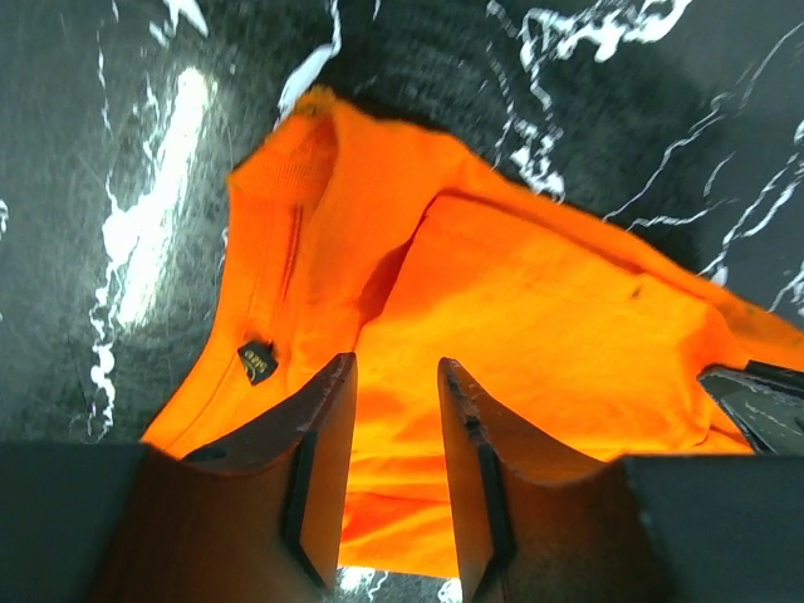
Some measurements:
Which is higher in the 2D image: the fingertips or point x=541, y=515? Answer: the fingertips
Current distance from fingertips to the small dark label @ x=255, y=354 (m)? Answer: 0.059
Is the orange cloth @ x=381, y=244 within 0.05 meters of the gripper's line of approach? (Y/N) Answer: Y
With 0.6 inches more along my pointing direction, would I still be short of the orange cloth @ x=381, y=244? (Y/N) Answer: Y
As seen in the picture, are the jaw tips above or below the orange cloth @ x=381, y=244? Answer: below
